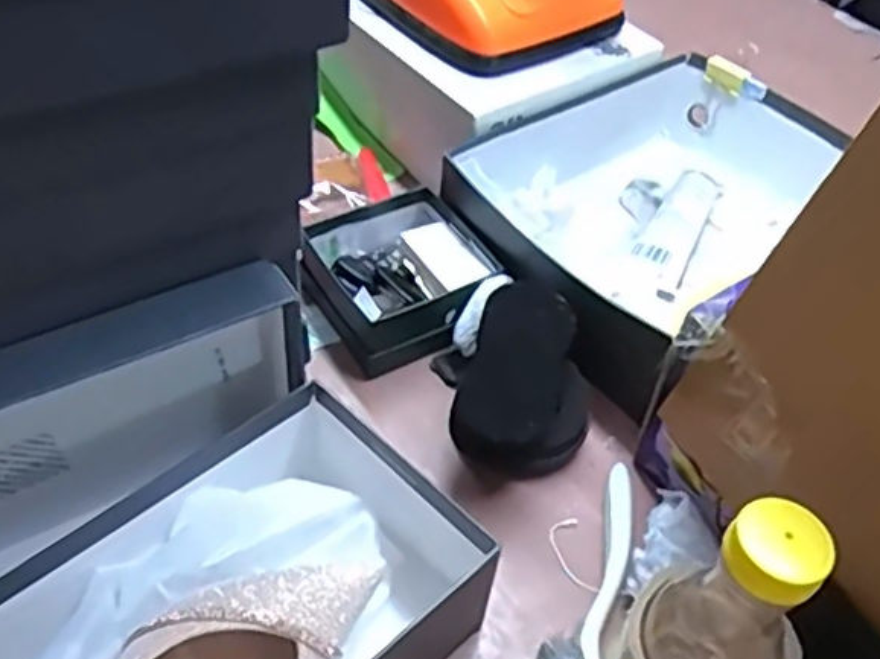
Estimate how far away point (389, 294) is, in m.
0.64
